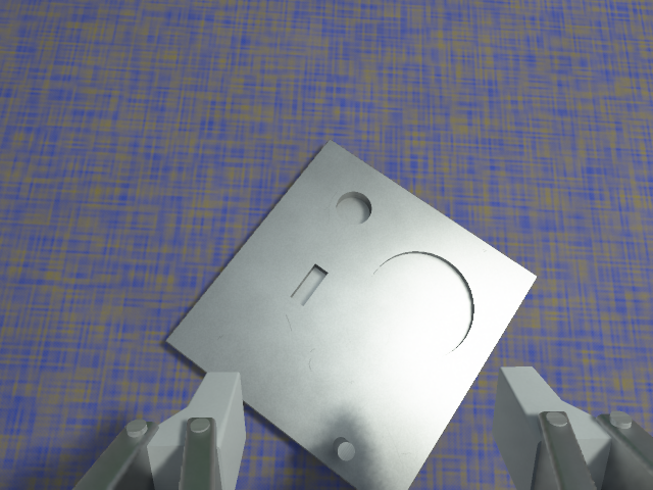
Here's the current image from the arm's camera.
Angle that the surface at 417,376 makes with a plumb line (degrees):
90
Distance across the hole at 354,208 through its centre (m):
0.018
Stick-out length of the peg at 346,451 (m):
0.031
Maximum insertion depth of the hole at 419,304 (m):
0.004
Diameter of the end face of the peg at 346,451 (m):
0.007
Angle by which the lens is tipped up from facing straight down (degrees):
17
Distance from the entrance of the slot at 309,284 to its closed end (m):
0.007
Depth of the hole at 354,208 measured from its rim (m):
0.008
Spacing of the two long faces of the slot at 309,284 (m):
0.008
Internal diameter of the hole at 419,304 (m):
0.052
